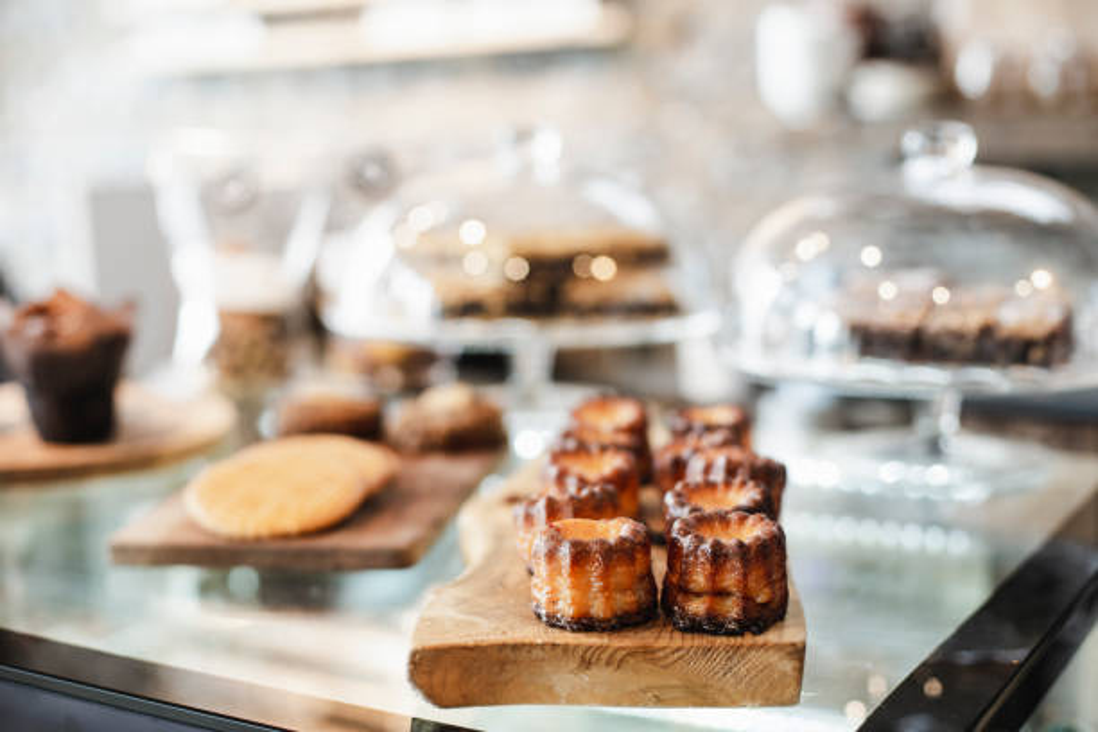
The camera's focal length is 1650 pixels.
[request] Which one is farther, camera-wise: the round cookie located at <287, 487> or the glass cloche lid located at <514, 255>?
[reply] glass cloche lid
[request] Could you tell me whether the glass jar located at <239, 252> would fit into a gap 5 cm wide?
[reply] no
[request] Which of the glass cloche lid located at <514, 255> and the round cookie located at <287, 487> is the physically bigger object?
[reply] glass cloche lid
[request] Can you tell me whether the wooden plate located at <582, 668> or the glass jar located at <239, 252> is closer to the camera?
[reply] wooden plate
